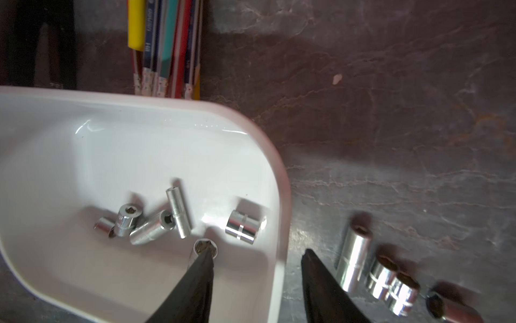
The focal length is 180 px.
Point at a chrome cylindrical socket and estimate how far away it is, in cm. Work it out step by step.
Location: (160, 223)
Edge pixels: (146, 220), (157, 238)
Apparent size = √((157 − 146)² + (238 − 220)²) = 21 px
Actual size ≈ 2.0 cm
Distance from the camera = focal length × actual size / apparent size = 180 × 2.0 / 21 = 17.1 cm
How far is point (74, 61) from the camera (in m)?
0.186
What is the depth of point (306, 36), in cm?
13.3
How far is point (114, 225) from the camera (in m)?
0.204
